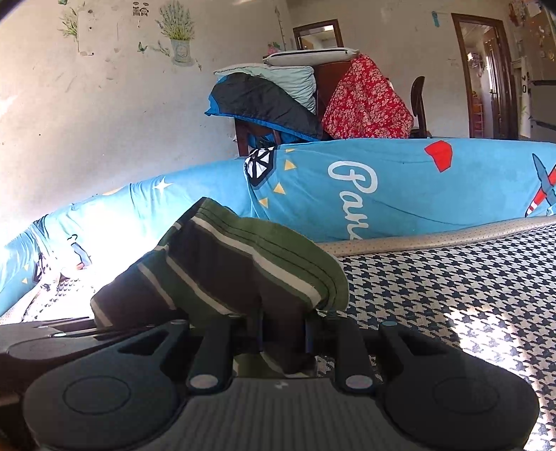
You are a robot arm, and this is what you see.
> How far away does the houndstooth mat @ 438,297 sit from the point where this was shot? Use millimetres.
288 millimetres
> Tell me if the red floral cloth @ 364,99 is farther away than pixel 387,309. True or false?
True
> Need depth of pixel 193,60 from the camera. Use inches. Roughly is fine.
50 inches
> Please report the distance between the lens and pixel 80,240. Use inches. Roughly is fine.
21 inches
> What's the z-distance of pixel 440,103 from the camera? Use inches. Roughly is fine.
113 inches
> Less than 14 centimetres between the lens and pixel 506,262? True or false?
False
